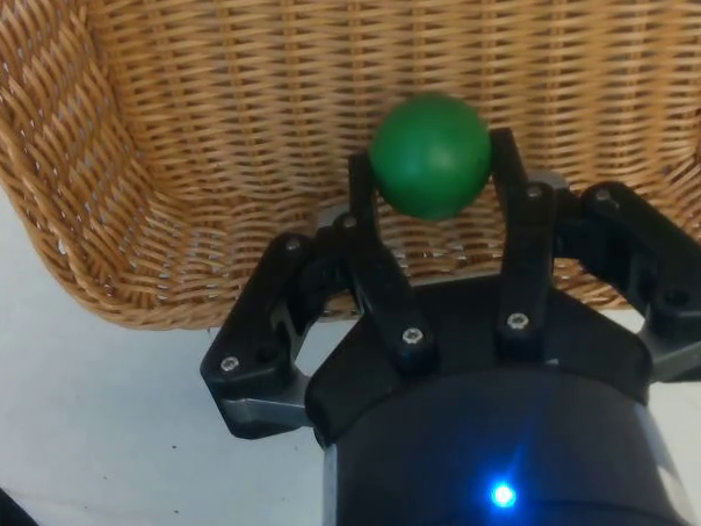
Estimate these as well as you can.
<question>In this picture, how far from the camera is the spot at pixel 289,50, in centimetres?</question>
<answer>27.9 cm</answer>
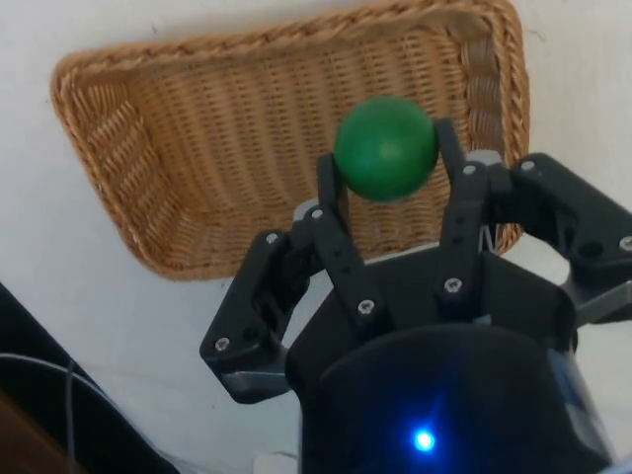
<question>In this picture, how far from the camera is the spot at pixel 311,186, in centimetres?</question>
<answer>47.9 cm</answer>
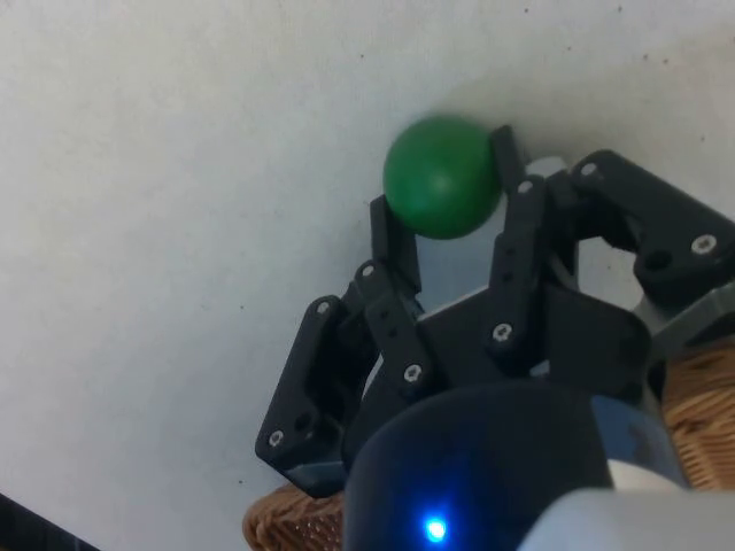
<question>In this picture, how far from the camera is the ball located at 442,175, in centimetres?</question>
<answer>22.8 cm</answer>
